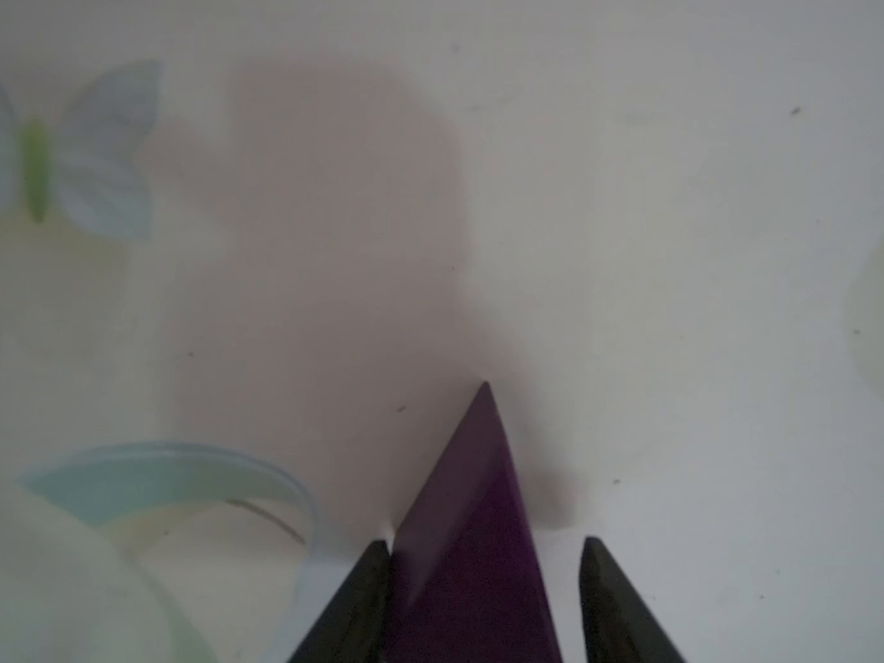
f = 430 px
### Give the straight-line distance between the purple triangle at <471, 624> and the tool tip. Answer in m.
About 0.015 m straight-line.

